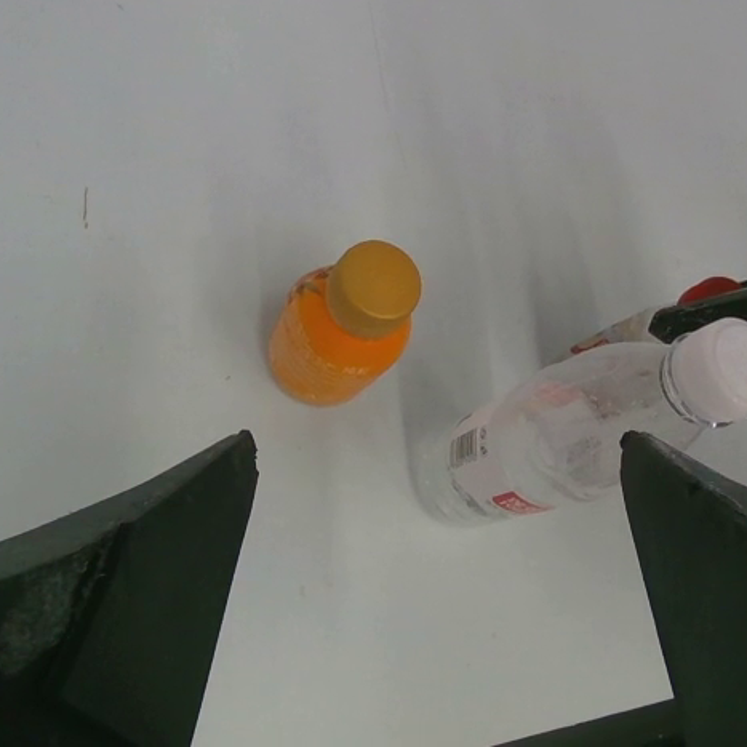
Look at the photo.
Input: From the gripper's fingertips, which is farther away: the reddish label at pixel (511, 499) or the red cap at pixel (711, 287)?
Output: The red cap.
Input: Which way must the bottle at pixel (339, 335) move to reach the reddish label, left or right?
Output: Right.
